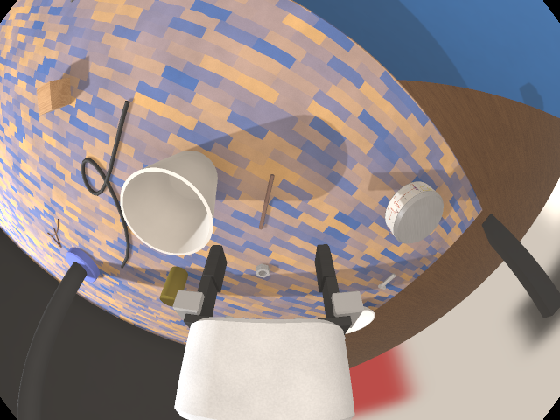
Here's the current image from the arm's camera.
Check: the hex key near (x=386, y=281) nearer than 73 cm to camera?
Answer:
yes
When you look at this photo, can you tell me which of the two, the cup near (x=172, y=203) or the nut near (x=262, y=273), is positioned farther away from the camera that took it?
Answer:
the nut
What's the depth to the cylinder near (x=173, y=285)?
Answer:
27.2 cm
Distance from the hex key near (x=386, y=281) to the cup near (x=172, y=203)?
Answer:
37.7 cm
distance camera pixel (x=207, y=206)
Answer:
15.1 cm
How far does pixel (x=169, y=40) lie from the point of view of this shot?
Answer:
13.7 cm
What's the depth of the can near (x=414, y=212) in this frame?
Answer:
22.2 cm
Quick one: depth of pixel (x=469, y=211)?
Answer:
27.4 cm
